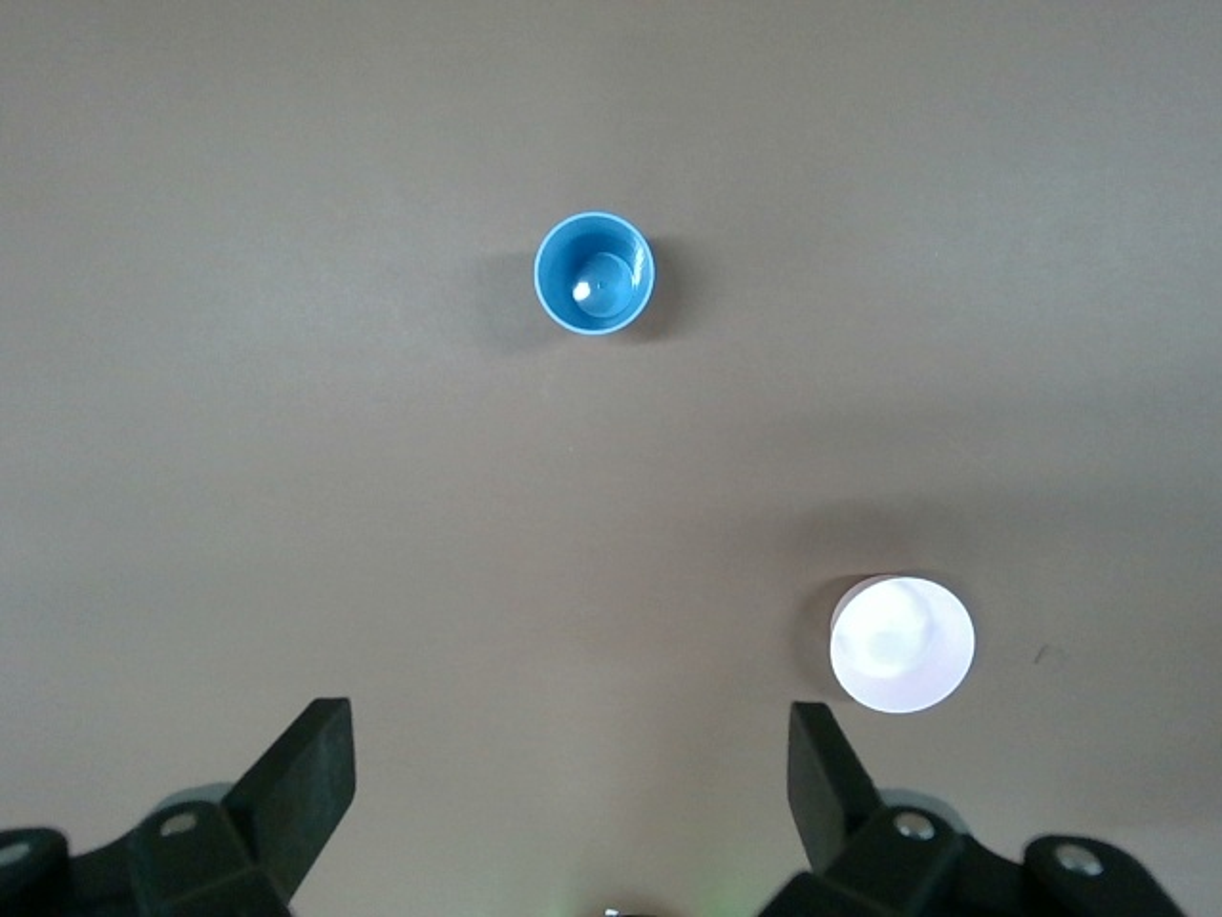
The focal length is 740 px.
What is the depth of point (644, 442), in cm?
63.1
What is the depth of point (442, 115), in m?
0.59
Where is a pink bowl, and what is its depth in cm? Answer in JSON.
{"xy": [904, 644], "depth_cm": 64.4}
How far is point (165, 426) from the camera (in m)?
0.64
